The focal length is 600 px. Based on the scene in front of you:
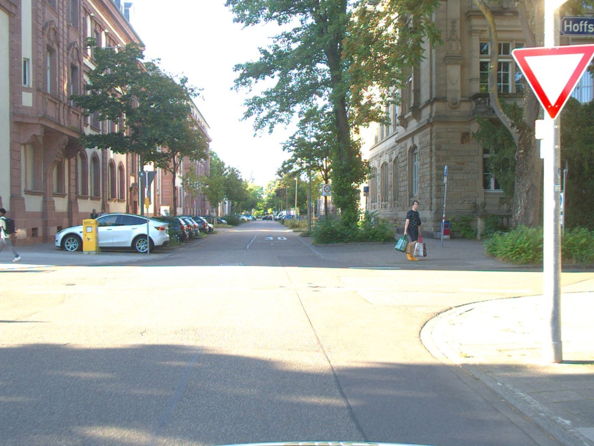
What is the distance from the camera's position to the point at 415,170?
3701 cm

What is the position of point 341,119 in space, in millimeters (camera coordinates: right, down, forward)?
(2276, -5038, 30671)

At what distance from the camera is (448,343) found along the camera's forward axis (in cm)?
735

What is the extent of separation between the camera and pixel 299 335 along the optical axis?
765 centimetres

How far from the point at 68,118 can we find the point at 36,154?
2.72 metres

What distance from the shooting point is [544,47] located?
629 centimetres

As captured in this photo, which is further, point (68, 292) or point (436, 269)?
point (436, 269)

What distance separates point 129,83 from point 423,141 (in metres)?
16.0

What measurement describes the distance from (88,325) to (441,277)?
8.98 metres

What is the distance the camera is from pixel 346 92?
27.3 m

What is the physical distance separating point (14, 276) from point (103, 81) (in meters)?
14.0

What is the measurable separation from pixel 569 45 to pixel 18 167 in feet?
84.2

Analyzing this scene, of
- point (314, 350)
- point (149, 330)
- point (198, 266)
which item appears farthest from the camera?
point (198, 266)

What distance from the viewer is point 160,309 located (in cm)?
979

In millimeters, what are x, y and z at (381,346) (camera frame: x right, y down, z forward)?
(1011, 1398, 7148)

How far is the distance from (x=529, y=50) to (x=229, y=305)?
19.9 ft

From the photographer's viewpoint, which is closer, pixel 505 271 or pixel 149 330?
pixel 149 330

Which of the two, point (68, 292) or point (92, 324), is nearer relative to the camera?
point (92, 324)

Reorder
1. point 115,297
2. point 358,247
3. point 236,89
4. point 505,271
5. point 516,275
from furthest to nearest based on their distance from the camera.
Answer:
point 236,89
point 358,247
point 505,271
point 516,275
point 115,297

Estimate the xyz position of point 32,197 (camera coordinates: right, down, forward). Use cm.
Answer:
(-1265, -117, 2870)

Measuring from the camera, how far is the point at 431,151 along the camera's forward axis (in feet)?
105

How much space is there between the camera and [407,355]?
22.0 feet

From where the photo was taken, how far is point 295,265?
699 inches
